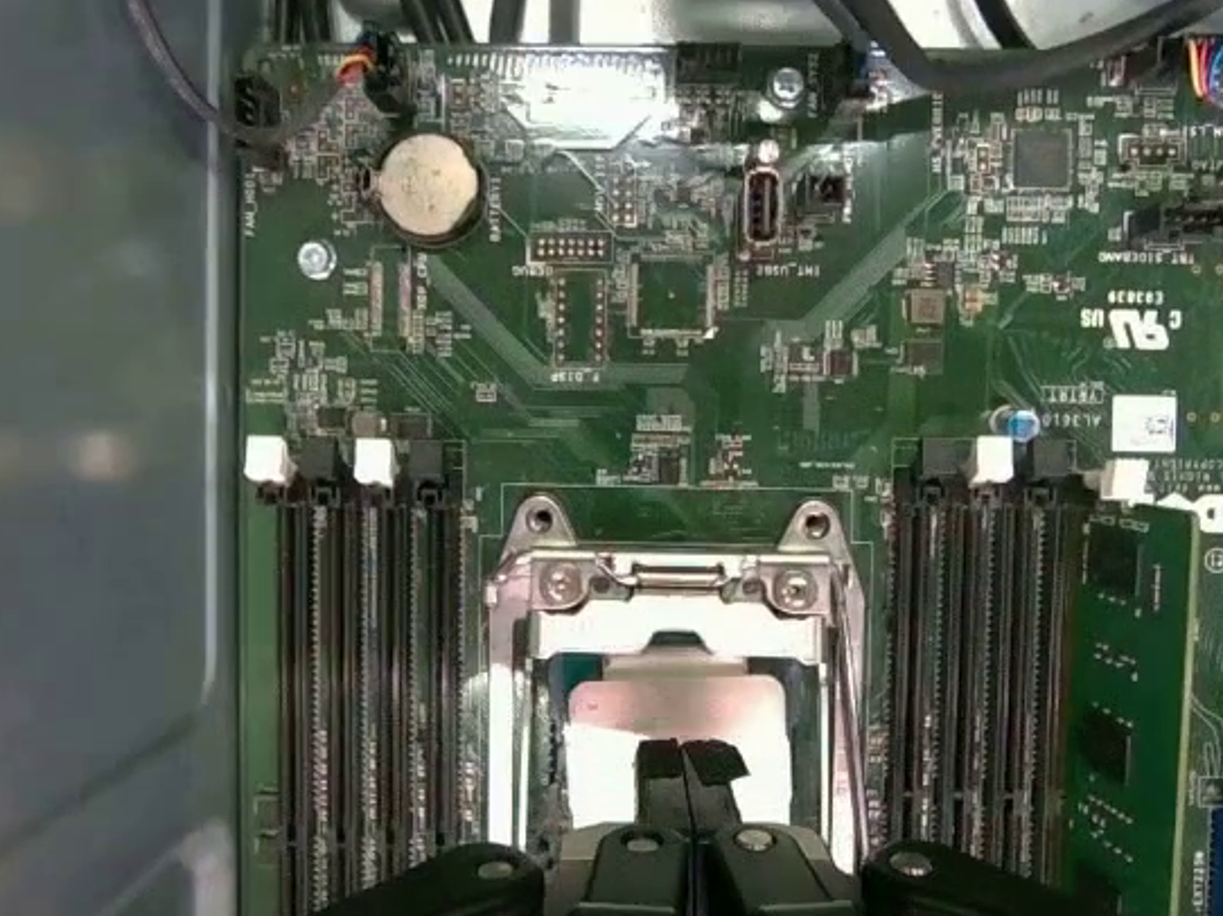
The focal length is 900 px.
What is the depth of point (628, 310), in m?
0.181
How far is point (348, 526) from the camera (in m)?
0.180
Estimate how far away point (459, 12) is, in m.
0.191
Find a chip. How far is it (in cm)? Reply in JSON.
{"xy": [1043, 147], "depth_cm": 17.9}
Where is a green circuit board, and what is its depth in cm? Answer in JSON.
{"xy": [1081, 253], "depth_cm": 17.9}
